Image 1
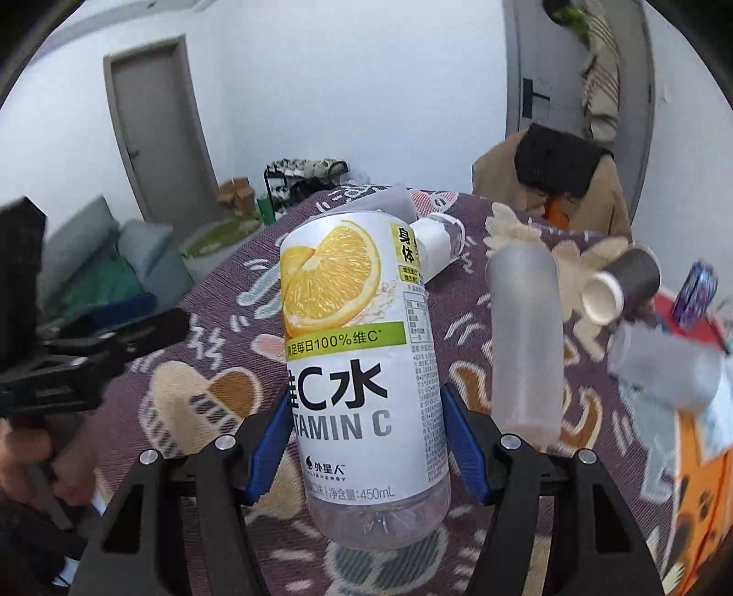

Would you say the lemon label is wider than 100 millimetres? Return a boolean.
False
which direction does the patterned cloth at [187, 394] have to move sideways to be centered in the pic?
Right
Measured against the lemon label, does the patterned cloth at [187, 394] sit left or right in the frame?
Left
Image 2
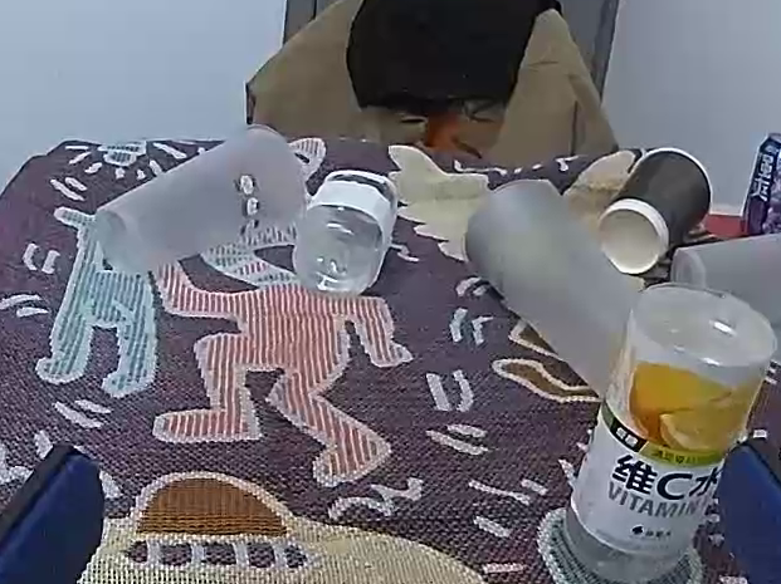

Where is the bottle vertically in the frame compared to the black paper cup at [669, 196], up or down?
Down
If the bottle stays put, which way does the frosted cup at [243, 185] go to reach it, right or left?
Right
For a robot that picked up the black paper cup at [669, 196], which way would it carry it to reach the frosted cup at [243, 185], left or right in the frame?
Left
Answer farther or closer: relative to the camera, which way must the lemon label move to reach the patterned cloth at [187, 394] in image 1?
Farther
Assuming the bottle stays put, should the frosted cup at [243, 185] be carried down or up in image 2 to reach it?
Down
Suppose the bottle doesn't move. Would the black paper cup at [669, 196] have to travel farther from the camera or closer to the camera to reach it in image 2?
Closer
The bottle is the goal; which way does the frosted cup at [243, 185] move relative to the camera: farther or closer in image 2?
Closer
